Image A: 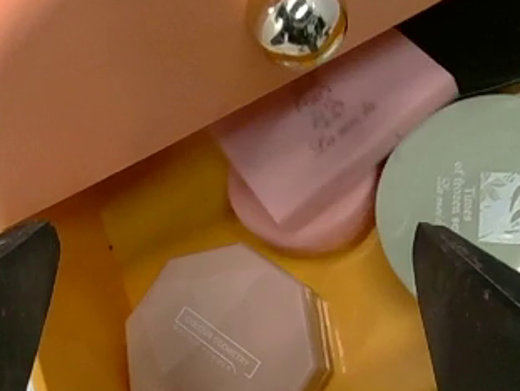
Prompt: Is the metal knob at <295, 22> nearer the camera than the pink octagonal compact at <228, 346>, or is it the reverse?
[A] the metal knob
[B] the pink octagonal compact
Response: [A]

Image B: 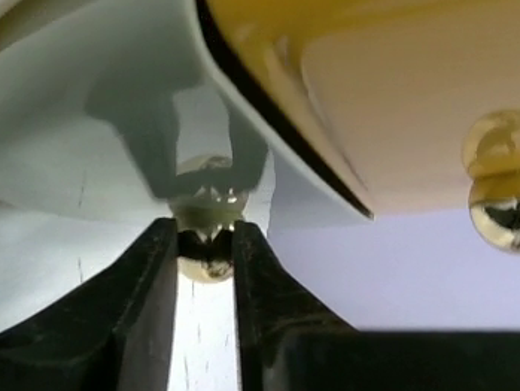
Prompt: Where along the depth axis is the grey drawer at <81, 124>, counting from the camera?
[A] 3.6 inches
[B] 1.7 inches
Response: [A]

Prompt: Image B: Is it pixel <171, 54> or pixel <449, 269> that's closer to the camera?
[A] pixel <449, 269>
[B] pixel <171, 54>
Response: [B]

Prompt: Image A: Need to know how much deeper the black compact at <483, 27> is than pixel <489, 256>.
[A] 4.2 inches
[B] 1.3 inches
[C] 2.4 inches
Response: [A]

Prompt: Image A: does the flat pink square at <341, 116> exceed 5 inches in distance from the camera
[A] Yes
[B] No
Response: [A]

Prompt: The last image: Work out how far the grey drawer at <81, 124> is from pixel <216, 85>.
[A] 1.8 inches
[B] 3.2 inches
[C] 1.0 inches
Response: [C]

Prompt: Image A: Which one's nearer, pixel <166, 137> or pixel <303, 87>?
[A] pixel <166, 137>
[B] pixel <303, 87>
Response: [A]

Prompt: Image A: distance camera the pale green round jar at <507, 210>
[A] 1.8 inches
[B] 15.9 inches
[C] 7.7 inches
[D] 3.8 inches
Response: [C]

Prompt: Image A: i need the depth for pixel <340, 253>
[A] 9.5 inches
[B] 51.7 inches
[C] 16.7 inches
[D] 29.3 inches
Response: [A]

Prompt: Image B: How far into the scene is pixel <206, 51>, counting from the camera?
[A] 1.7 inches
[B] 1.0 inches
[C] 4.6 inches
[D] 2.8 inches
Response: [D]

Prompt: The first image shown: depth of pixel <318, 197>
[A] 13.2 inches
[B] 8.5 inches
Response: [B]

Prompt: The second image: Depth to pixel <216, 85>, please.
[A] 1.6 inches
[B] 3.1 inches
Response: [B]

